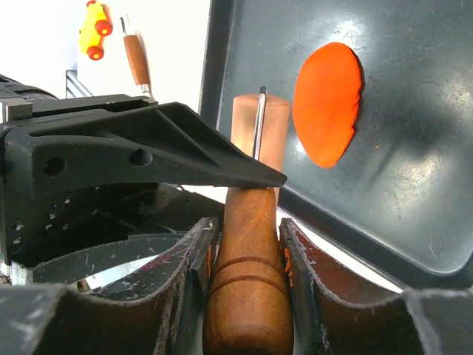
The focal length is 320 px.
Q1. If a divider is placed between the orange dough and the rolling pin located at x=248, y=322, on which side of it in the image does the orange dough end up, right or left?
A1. right

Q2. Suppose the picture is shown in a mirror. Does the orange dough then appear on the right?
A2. no

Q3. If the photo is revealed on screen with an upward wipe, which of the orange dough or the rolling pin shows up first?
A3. the rolling pin

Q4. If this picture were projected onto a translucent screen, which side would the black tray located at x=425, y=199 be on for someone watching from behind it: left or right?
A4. left

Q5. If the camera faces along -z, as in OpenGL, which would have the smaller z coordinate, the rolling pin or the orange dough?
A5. the orange dough

